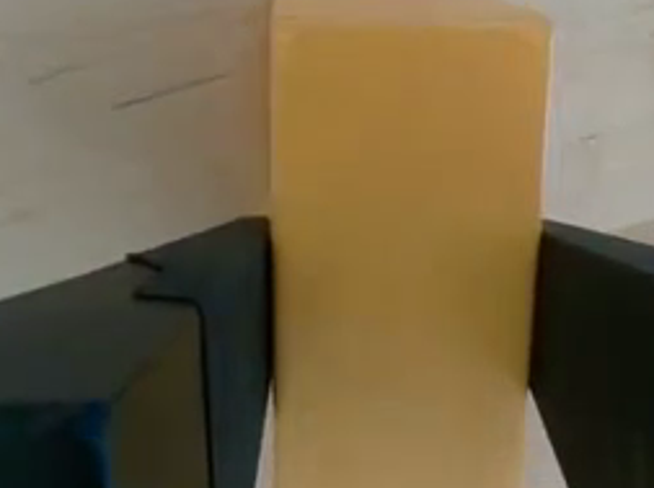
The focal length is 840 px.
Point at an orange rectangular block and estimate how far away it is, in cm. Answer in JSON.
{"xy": [409, 254], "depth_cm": 8.9}
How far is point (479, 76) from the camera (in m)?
0.085
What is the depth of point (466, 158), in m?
0.087
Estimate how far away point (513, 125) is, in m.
0.086
